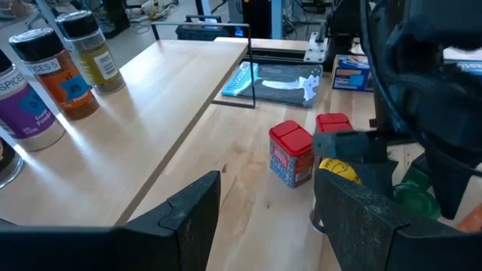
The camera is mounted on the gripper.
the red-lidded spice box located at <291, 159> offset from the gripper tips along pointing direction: 21 cm.
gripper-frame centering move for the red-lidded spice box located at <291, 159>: 6 cm to the right / 9 cm down.
